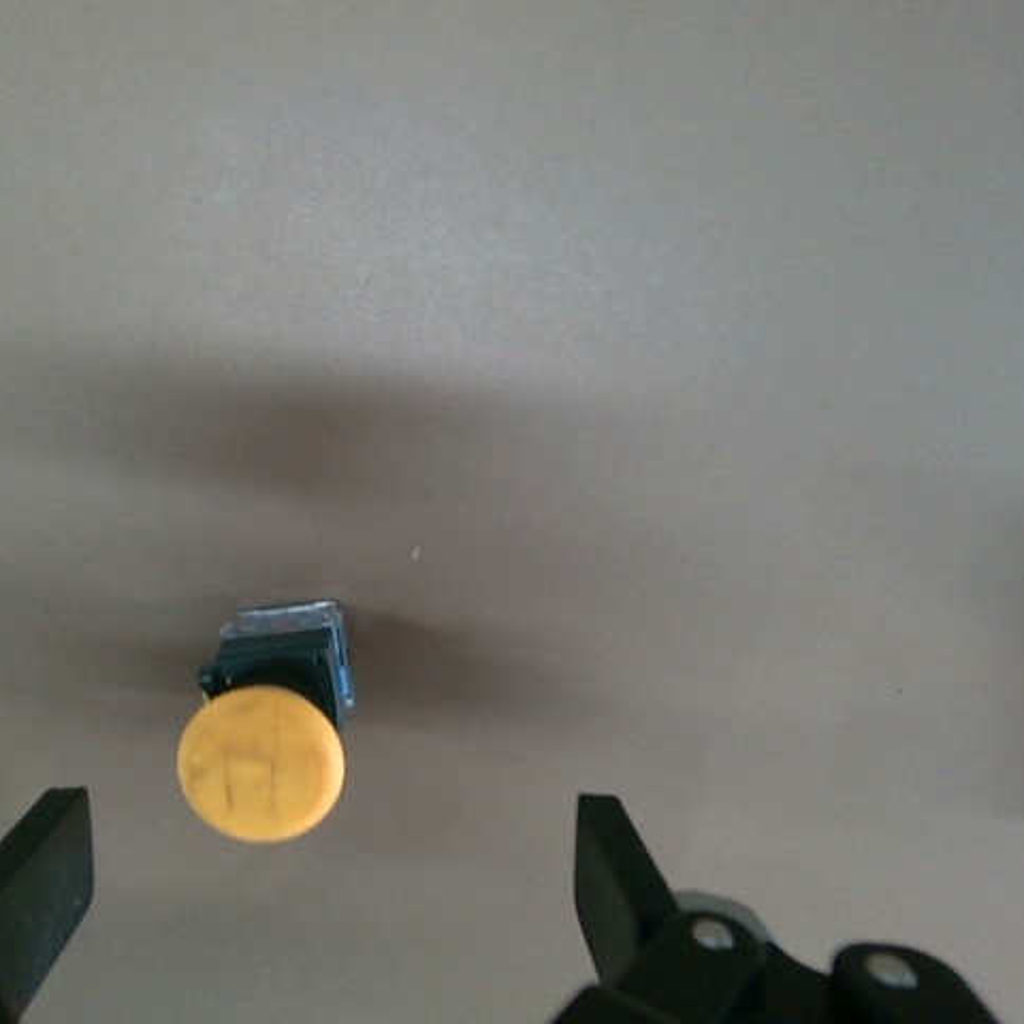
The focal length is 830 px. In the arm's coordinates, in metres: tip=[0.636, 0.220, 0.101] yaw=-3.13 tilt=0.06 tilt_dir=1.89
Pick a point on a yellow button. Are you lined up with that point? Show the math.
Yellow button: pixel (261, 760)
Where the gripper would land: (345, 747)
Error right in the image ≈ -0.019 m
Error up in the image ≈ -0.002 m
Image right, in the arm's axes = (cos(yaw), sin(yaw)) = (cos(-3.13), sin(-3.13)) = (-1.000, -0.012)
Image up, in the arm's axes = (-sin(yaw), cos(yaw)) = (0.012, -1.000)
Move = error right * image right + error up * image up = -0.019 * (-1.000, -0.012) + (-0.002) * (0.012, -1.000) = (0.019, 0.002) m
Goal = tip + move = (0.636, 0.220) + (0.019, 0.002) = (0.655, 0.222) m
Length of the move = sqrt(0.019^2 + 0.002^2) = 0.019 m
Lined up (within 0.02 m)? 0.019 < 0.02, so yes
